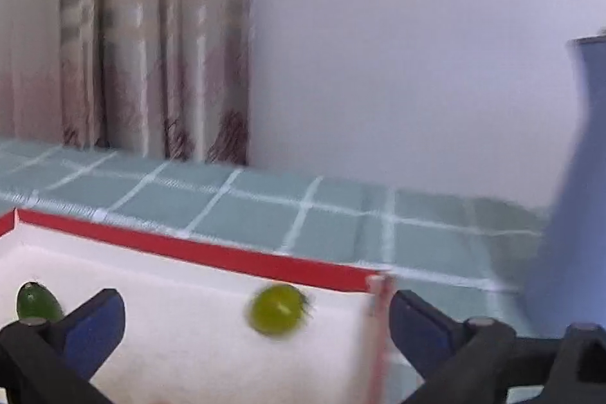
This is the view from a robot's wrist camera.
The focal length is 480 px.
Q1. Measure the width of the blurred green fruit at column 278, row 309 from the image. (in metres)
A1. 0.035

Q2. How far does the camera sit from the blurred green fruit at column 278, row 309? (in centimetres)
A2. 29.5

